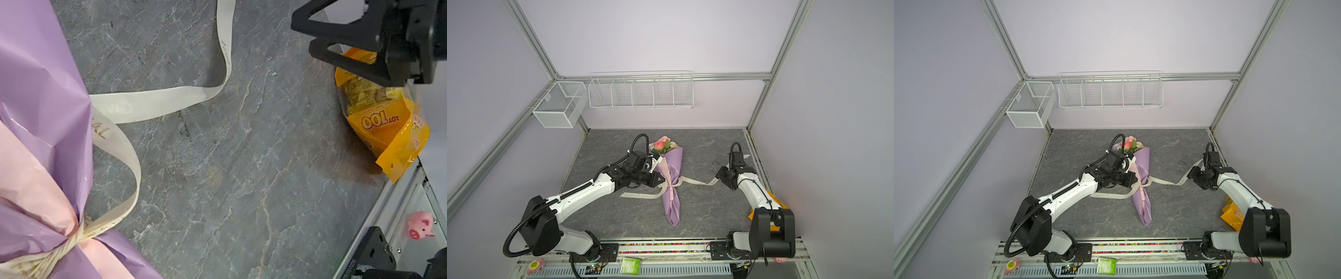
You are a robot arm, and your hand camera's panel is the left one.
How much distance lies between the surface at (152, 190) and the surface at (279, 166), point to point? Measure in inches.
About 7.0 inches apart.
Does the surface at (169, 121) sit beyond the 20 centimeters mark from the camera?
Yep
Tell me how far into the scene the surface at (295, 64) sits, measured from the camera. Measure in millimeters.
The depth is 467 millimeters.
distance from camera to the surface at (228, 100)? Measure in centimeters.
It's about 36.2 centimeters away.
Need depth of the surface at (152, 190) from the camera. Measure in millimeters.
Estimated at 271 millimeters.
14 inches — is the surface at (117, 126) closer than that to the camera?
Yep
